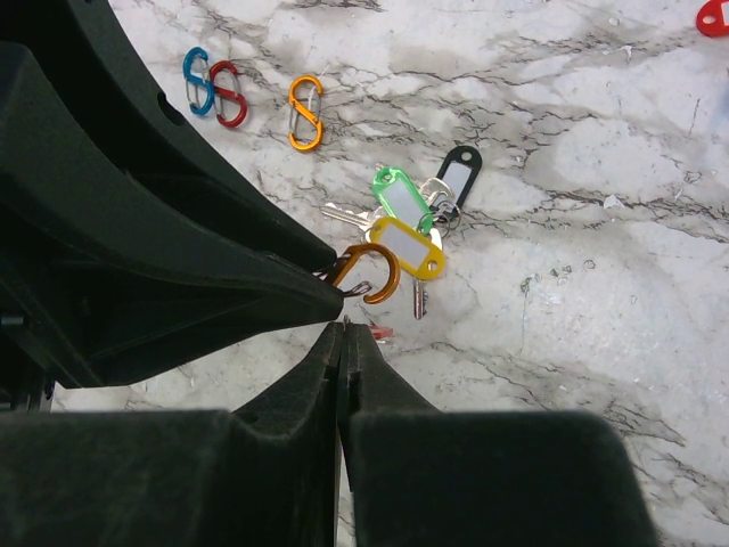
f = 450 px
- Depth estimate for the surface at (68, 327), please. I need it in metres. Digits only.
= 0.100
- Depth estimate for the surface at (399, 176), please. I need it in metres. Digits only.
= 0.271
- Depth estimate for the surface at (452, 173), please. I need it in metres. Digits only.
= 0.266
